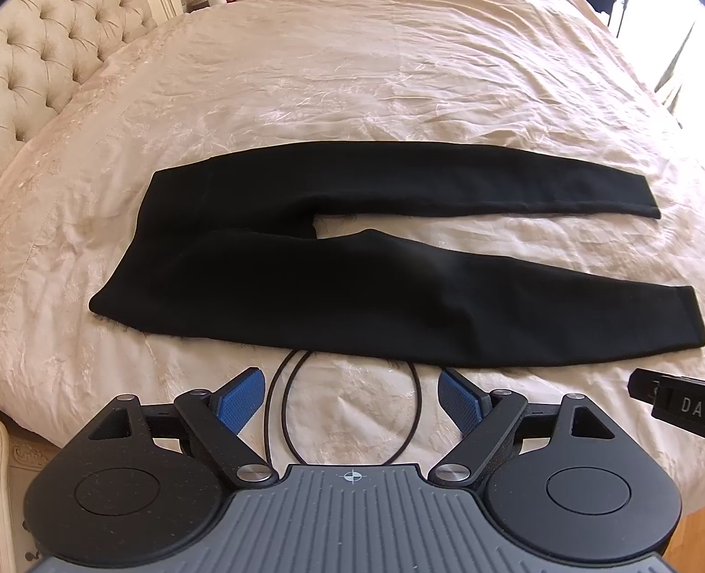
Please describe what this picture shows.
A pair of black pants lies spread out on a bed with a wrinkled, cream-coloured cover, with a dark gripper with blue pads in the foreground.
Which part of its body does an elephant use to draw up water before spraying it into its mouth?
Its trunk
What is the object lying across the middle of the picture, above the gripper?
A pair of black pants
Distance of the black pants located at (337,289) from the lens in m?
0.281m.
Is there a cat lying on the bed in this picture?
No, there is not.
